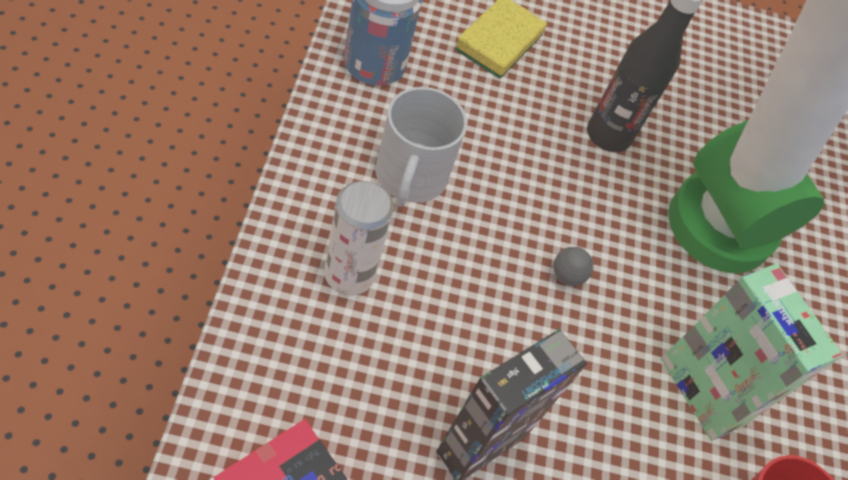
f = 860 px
Q1. Is it more than 2000mm from the camera to pixel x=142, y=469?
A1. no

Q2. Is it more than 1000mm from the camera to the box @ x=509, y=404?
A2. no

Q3. Is it more than 500mm from the camera to pixel x=492, y=5?
A3. yes

Q4. Is it more than 1100mm from the camera to the ball @ x=573, y=266?
A4. no

Q5. Is it more than 2000mm from the camera to pixel x=793, y=150?
A5. no

Q6. Is it more than 2000mm from the camera to the bottle @ x=641, y=78?
A6. no

Q7. camera to pixel x=294, y=477 distance pls
Use mm. No need to be exact. Number only.
A7. 729

Q8. Pixel x=136, y=409 vs pixel x=225, y=447: how much deeper into the scene is the first in mm? No need to be exact. Number only.
A8. 686

